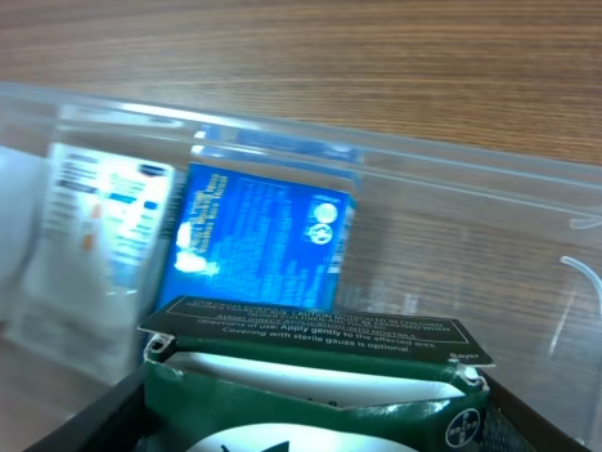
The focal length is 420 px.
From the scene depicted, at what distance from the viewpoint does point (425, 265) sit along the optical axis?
20.6 cm

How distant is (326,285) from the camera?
0.184 meters

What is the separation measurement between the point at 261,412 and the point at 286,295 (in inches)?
4.68

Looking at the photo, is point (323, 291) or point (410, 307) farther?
point (410, 307)

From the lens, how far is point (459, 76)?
8.31 inches

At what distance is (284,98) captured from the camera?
9.33 inches

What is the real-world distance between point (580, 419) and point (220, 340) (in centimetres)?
18.8

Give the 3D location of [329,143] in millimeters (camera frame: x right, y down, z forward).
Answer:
(16, -45, 227)

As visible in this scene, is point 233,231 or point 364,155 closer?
point 233,231

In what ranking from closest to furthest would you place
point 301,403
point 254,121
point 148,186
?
point 301,403
point 148,186
point 254,121

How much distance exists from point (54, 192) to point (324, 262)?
148mm

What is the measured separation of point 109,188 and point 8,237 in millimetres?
62

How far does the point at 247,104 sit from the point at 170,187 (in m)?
0.072

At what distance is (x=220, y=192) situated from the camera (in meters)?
0.201

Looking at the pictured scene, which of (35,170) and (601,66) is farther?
(35,170)

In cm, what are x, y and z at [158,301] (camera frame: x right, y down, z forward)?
(-6.8, 3.7, 20.4)

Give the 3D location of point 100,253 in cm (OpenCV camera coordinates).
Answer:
(-9.9, 1.3, 21.0)

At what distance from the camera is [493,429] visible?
2.65 inches

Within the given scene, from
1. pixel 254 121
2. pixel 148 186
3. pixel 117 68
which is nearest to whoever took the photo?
pixel 148 186

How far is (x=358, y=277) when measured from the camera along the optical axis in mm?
215

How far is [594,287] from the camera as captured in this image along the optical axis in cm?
18.4

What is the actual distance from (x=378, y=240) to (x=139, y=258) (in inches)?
4.67

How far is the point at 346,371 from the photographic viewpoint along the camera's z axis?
7.0 centimetres
